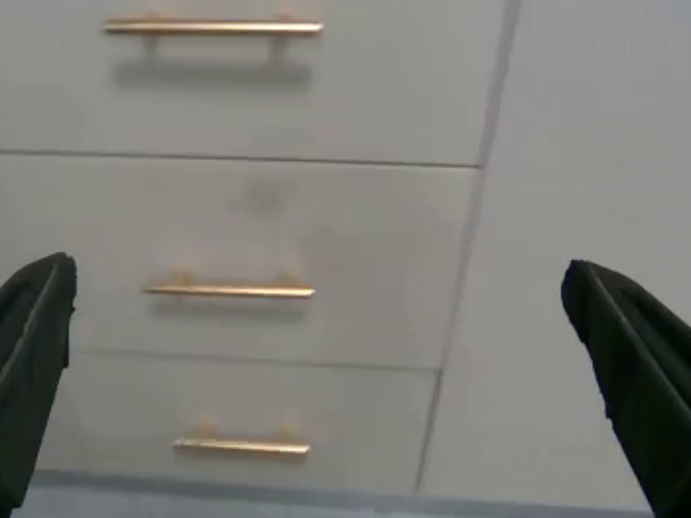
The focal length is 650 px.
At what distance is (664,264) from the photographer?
0.588 m

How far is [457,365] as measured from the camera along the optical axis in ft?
2.220

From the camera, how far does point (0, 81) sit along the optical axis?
1.579ft

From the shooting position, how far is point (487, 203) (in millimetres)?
549

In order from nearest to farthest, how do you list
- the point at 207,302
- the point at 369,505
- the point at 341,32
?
1. the point at 341,32
2. the point at 207,302
3. the point at 369,505

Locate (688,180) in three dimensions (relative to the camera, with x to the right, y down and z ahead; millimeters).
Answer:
(264, -61, 534)

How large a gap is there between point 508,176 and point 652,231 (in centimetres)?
13.6

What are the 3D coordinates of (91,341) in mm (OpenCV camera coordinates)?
(-274, 88, 665)

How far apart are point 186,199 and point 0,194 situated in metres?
0.168

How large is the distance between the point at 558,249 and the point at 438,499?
1.335 ft

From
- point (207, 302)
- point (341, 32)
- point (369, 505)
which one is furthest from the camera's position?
point (369, 505)

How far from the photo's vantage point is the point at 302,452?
2.454 feet

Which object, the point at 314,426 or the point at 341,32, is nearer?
the point at 341,32

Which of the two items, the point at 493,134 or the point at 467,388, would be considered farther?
the point at 467,388

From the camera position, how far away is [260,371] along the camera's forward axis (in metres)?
0.687

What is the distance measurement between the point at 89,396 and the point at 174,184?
0.336 m

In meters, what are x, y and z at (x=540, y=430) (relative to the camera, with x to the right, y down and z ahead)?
(0.216, 0.193, 0.743)

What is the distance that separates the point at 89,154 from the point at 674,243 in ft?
1.626

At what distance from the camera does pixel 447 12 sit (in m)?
0.456

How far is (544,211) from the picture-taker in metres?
0.553

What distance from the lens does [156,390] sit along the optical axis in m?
0.717

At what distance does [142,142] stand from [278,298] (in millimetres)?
187

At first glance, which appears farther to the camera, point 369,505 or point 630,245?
point 369,505
